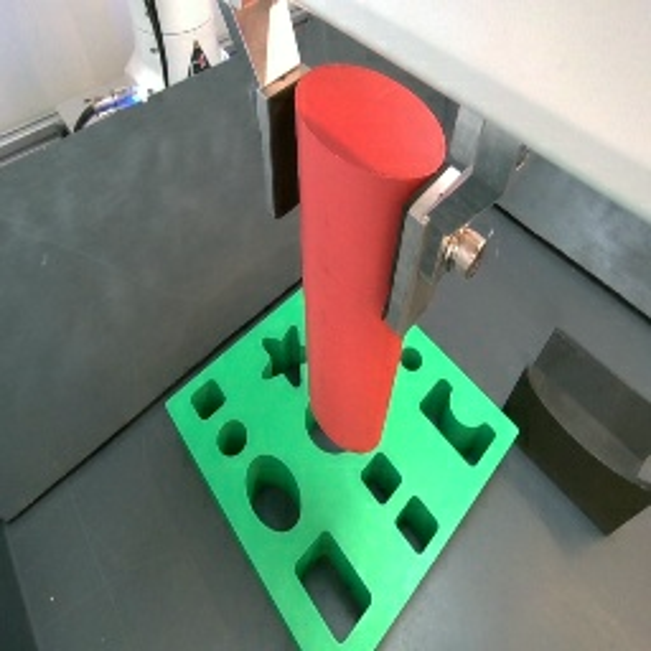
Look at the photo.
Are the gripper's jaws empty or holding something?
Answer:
They are closed around an object, holding it between them.
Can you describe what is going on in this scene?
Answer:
A gripper is holding a long red peg above a green board with cutouts of various shapes, including a star, circles and squares. The board sits on a dark grey surface with dark walls around it. A dark block with a curved face lies to the right, and part of some white equipment shows at the upper left.
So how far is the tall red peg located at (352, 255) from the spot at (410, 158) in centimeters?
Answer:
Approximately 3.1 cm
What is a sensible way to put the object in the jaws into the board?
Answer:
Align it with a matching hole, then lower gently.
